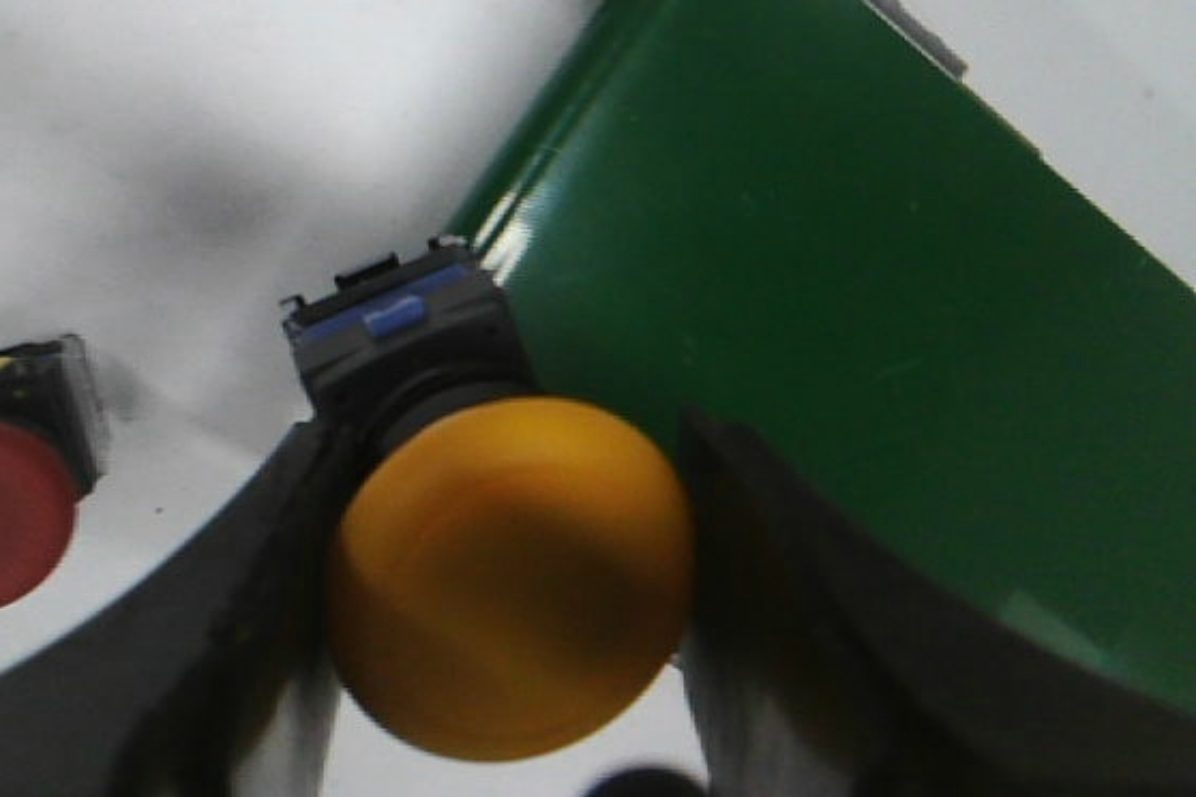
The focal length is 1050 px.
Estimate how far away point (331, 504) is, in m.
0.113
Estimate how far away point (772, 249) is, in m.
0.244
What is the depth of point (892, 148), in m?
0.248
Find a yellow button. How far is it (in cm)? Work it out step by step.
Pixel: (513, 568)
Edges: (326, 579), (691, 579)
Size in the image = 691 − 326 = 365 px
Actual size ≈ 3.8 cm
Distance = focal length × actual size ÷ size in the image = 1050 × 3.8 ÷ 365 = 10.9 cm
